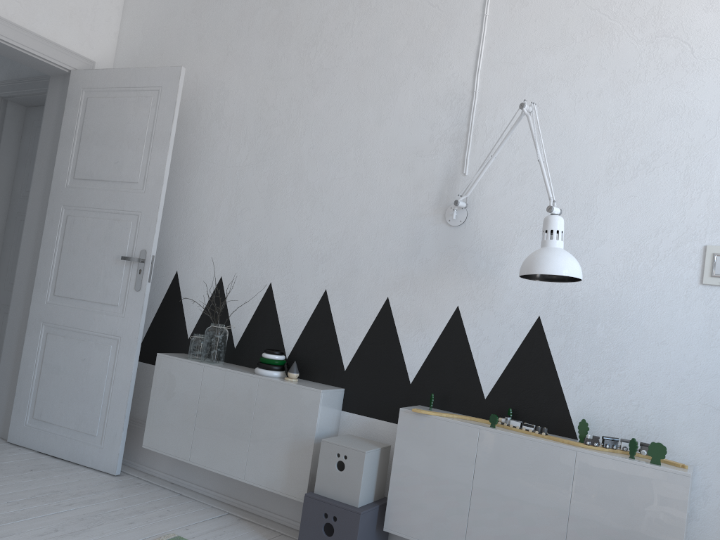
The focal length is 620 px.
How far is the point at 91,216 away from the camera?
3288 mm

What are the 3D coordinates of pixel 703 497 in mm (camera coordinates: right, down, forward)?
(1082, 701, 1965)

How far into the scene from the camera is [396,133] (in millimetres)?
2693

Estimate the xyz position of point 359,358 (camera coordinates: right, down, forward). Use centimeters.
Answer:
(0, 35, 265)

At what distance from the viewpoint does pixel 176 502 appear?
279cm

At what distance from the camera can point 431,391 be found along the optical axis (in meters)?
2.47

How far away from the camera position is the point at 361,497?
7.52 feet

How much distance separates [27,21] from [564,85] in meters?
2.76

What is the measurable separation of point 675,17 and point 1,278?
4.24 meters

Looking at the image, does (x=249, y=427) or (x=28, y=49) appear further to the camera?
(x=28, y=49)

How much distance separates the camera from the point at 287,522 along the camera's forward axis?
2.68 m

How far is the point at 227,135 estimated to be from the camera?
320 centimetres

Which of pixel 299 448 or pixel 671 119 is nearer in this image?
pixel 671 119

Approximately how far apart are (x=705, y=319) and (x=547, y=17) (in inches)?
50.0

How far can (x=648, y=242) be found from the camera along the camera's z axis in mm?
2135

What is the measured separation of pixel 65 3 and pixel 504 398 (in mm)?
3141

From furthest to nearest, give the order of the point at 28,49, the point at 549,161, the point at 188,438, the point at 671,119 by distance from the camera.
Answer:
the point at 28,49
the point at 188,438
the point at 549,161
the point at 671,119

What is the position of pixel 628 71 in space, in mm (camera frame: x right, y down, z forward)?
(963, -731, 2237)

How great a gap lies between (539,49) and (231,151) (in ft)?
5.14

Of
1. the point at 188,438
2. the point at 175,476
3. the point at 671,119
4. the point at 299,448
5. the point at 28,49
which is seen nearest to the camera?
the point at 671,119

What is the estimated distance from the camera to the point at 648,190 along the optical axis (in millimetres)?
2155

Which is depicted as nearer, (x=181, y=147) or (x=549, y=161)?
(x=549, y=161)

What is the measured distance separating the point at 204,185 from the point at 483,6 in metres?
1.61
